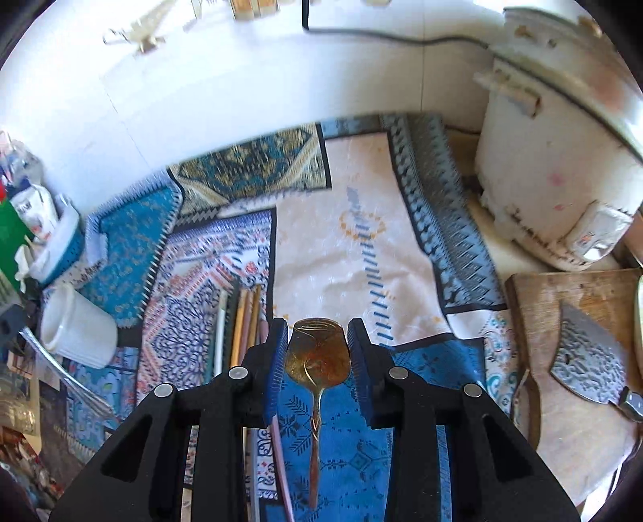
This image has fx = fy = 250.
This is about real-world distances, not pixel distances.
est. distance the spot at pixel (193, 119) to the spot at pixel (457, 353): 41.4cm.
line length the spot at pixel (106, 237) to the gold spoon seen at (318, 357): 48.2cm.
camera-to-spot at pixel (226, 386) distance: 7.1cm.
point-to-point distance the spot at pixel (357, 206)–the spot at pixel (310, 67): 19.0cm.
